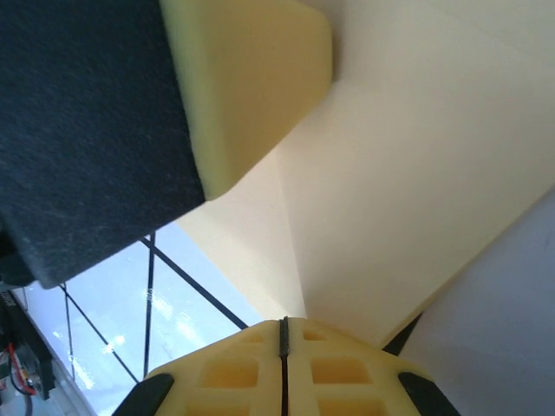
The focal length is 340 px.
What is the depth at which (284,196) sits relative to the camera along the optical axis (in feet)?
0.306

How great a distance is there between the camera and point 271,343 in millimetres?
75

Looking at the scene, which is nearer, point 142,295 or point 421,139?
point 421,139

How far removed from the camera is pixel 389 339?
0.274 ft

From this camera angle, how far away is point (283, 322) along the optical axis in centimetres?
8.5

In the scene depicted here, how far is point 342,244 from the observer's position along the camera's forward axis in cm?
8.6

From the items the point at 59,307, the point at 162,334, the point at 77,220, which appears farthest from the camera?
the point at 59,307

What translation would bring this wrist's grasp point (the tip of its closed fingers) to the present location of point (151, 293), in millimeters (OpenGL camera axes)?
(-60, -3, -64)

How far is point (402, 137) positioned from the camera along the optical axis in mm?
70

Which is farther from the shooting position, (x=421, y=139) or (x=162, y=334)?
(x=162, y=334)

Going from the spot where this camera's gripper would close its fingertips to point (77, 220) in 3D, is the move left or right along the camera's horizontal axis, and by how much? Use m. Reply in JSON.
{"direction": "left", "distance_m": 0.033}

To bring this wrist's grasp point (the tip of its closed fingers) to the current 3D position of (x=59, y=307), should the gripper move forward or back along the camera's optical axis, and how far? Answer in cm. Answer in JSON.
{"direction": "forward", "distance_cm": 16.7}

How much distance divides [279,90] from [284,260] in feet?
0.173

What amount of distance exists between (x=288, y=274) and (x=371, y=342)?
29 millimetres

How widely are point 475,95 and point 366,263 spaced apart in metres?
0.042

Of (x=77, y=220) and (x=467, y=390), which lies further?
(x=467, y=390)

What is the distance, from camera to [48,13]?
40 millimetres

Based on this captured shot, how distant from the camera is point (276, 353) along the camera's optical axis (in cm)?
7.1

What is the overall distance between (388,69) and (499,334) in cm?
5.8

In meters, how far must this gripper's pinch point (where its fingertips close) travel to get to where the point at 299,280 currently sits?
0.016

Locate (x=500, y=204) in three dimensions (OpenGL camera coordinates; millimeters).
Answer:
(41, 1, -62)

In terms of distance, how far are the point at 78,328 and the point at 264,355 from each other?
22.9cm

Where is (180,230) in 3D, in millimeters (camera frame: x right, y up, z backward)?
(-36, -7, -129)

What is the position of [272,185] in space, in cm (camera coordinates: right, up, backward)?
(-0.1, 0.7, -9.5)

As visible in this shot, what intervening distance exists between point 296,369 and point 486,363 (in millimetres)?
40

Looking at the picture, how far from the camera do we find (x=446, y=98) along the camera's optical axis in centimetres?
6.3

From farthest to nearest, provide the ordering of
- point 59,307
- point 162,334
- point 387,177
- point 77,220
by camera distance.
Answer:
point 59,307
point 162,334
point 387,177
point 77,220
